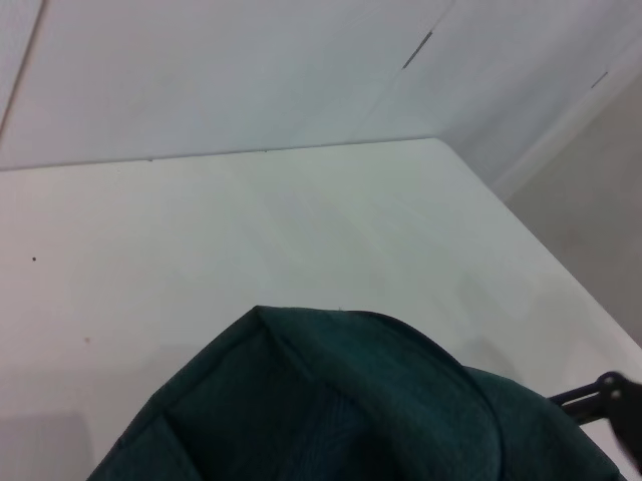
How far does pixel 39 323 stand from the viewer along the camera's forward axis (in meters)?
0.330

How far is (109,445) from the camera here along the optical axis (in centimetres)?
30.8

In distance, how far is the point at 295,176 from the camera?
57.8 cm

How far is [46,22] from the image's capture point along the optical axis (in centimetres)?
31.4

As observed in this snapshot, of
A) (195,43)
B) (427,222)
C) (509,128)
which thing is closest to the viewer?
(195,43)

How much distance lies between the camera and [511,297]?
2.179 feet

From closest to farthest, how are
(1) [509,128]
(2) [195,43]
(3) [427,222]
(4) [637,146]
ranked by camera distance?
(2) [195,43] < (3) [427,222] < (1) [509,128] < (4) [637,146]

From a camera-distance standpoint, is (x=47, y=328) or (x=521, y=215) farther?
(x=521, y=215)

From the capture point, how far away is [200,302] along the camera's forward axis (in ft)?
1.327

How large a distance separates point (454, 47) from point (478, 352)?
0.310 metres

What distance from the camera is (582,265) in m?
1.430

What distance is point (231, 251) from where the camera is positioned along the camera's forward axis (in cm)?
45.6

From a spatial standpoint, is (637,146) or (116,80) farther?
(637,146)

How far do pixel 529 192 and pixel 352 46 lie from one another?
1.057m

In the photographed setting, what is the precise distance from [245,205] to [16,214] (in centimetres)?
18.1

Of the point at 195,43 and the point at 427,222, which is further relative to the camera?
the point at 427,222

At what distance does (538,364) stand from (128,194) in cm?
41.6

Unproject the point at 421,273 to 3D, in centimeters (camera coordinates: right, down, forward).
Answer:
(10.4, 2.9, 59.3)

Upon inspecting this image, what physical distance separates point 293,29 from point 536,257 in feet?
1.573

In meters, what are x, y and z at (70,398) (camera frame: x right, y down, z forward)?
(-0.123, 0.079, 0.312)

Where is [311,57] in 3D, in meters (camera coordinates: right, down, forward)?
(-0.003, -0.148, 0.487)

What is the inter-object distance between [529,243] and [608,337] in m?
0.147

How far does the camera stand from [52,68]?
341 millimetres
